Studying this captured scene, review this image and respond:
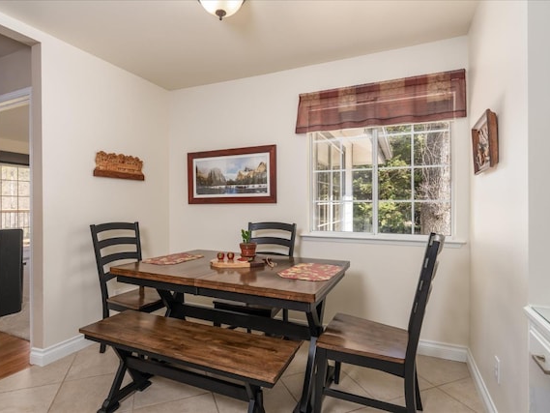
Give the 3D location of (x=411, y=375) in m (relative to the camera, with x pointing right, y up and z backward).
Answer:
(0.65, -0.81, -1.54)

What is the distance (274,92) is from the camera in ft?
10.5

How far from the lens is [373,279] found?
2.80 m

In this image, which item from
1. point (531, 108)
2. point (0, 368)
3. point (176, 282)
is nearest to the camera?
point (531, 108)

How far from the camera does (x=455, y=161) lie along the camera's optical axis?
258cm

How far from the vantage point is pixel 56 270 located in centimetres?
250

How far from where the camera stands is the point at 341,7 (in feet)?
7.07

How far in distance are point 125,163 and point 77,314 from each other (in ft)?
4.71

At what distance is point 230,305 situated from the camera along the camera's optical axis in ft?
8.67

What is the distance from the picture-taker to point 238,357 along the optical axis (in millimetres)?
1571

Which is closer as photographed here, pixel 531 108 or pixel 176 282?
pixel 531 108

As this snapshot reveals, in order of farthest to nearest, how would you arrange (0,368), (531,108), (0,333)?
(0,333) > (0,368) > (531,108)

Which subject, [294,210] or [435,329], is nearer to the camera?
[435,329]

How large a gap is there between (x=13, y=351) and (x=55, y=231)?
1108mm

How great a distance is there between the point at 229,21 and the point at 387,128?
5.17ft

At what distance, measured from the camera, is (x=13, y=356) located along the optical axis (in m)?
2.50

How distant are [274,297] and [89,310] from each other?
2056mm

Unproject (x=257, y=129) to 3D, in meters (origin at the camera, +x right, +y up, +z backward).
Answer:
(-0.18, 0.80, -3.25)

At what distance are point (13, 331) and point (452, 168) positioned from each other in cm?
425

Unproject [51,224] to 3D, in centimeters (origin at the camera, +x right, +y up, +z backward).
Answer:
(-177, -15, -245)

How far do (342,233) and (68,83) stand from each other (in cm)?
270

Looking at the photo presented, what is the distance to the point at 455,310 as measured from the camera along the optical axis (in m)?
2.57

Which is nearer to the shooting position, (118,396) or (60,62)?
(118,396)
